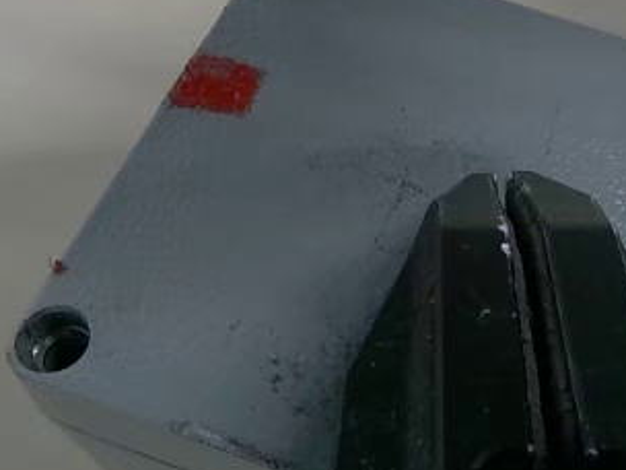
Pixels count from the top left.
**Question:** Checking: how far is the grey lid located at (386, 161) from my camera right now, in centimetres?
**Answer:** 10.2 centimetres

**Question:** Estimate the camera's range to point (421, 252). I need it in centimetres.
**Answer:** 9.1 centimetres

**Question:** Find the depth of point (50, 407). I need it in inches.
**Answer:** 3.8 inches

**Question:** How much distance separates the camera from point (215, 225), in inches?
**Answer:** 3.8 inches

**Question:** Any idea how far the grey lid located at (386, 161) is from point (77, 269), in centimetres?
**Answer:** 3.8 centimetres

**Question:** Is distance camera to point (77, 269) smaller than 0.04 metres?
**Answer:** no

